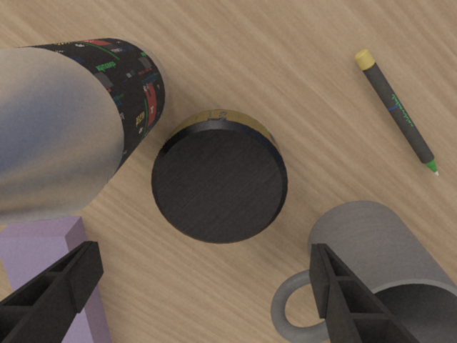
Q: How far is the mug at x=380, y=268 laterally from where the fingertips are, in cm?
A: 9.1 centimetres right to line up with the mug at x=380, y=268.
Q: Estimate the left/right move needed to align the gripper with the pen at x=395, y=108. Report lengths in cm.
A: About 11.0 centimetres right, I think.
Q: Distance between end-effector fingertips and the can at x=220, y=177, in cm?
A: Around 6.6 centimetres to the can at x=220, y=177.
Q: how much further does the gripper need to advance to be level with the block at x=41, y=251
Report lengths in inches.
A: Around 2.8 inches to go.
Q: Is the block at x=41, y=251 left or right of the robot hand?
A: For the block at x=41, y=251, it's left.
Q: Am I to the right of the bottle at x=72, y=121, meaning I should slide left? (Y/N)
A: Y
